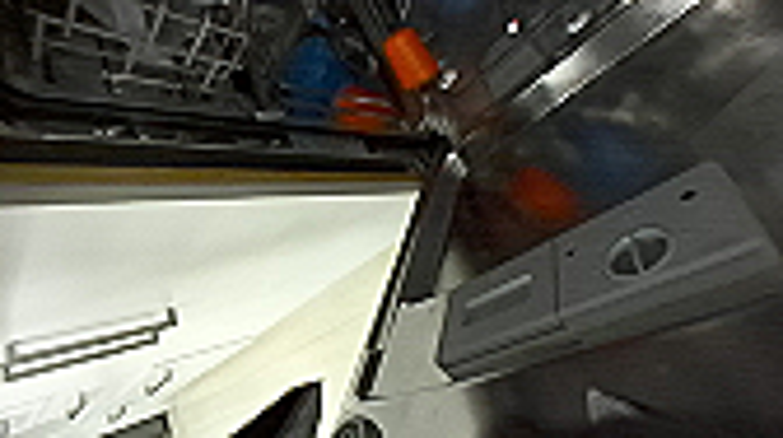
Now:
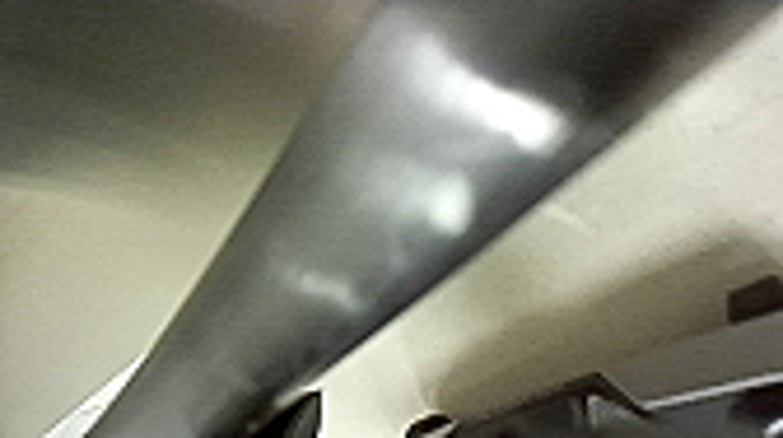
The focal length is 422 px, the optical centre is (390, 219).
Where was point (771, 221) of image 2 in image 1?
out of view
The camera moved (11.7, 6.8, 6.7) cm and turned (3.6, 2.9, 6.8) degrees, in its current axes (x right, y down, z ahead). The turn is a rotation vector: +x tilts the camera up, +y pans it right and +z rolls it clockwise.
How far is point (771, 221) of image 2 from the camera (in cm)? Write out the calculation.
In image 1: out of view, so can't triangulate
Estimated depth ≈ 52.0 cm
